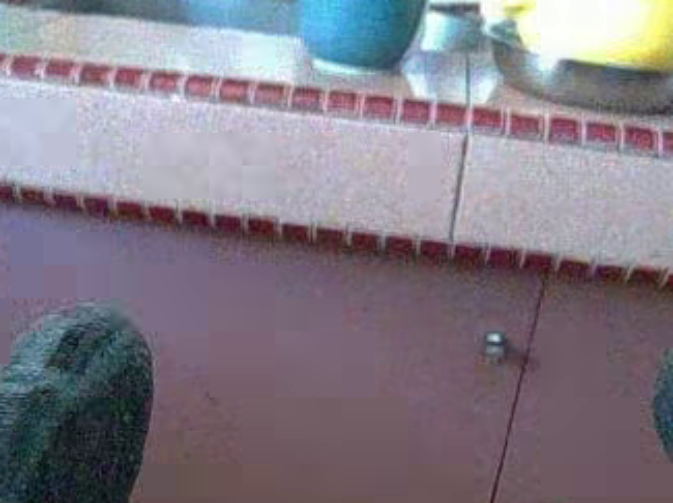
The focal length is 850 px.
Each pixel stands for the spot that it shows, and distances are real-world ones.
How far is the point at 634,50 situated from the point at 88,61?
0.298 meters

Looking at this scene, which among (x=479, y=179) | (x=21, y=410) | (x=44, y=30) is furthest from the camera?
(x=44, y=30)

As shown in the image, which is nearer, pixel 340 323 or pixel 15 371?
pixel 15 371

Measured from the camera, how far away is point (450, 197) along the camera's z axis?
44.7cm

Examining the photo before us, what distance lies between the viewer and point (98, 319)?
9.2 centimetres

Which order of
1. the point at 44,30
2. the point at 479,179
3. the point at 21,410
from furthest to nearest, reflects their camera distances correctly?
the point at 44,30 > the point at 479,179 > the point at 21,410

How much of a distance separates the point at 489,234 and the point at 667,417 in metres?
0.356

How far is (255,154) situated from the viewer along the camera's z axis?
1.484ft

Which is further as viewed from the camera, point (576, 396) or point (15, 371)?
point (576, 396)

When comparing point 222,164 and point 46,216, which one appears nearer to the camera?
point 222,164

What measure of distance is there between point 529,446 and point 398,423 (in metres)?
0.093

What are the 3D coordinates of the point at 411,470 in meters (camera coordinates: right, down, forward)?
(0.054, 0.159, 0.594)

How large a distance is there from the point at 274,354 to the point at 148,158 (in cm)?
17.4

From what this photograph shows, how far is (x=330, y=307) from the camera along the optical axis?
1.800 ft

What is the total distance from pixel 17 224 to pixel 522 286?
1.098 feet

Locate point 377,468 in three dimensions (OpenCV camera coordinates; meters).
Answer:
(0.030, 0.159, 0.598)

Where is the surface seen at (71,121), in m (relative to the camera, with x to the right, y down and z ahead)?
(-0.146, -0.071, 0.460)

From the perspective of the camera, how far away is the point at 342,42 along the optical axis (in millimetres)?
483

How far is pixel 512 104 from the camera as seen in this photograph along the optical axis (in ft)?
1.494

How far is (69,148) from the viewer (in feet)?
1.528

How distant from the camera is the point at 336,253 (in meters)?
0.533

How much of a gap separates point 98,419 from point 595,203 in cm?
39.3

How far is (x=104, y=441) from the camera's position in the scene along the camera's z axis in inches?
3.25
